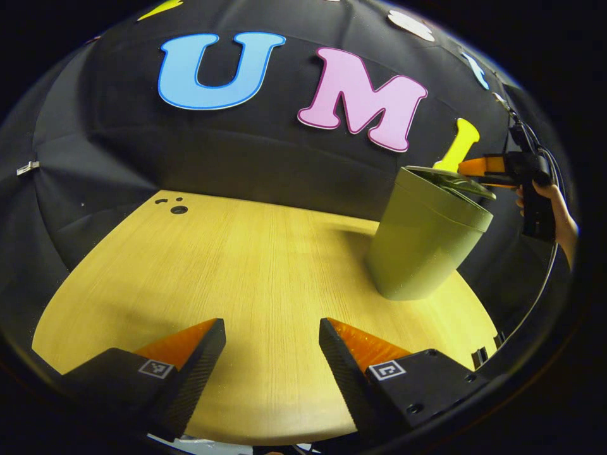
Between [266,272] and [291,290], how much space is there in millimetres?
72

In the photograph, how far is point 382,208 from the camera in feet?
2.27

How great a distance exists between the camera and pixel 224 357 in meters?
0.21

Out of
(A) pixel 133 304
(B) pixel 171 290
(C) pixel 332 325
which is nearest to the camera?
(C) pixel 332 325

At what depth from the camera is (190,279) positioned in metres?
0.33

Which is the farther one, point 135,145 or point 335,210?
point 335,210

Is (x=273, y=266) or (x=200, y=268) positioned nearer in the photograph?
(x=200, y=268)

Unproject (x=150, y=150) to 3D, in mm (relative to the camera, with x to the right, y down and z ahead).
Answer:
(-450, -279, 448)

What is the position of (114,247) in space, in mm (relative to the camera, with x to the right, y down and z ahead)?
(-433, 49, 315)

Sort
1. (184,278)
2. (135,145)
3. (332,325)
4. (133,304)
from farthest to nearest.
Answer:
1. (135,145)
2. (184,278)
3. (133,304)
4. (332,325)

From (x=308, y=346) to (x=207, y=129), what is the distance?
61.6cm

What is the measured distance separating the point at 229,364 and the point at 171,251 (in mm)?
308

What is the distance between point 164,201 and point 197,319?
51.0cm

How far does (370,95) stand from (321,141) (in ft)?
0.74

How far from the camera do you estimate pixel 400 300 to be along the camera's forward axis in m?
0.43

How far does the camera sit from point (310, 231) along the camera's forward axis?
0.63 meters

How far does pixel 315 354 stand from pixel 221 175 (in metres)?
0.58

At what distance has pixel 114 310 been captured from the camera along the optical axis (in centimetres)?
19.5

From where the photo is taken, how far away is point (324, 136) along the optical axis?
20.38 inches

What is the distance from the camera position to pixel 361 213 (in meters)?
0.71

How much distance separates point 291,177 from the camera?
0.61m

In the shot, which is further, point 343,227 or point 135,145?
point 343,227

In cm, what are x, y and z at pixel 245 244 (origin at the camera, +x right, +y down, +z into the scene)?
(-14.2, 4.7, 48.4)
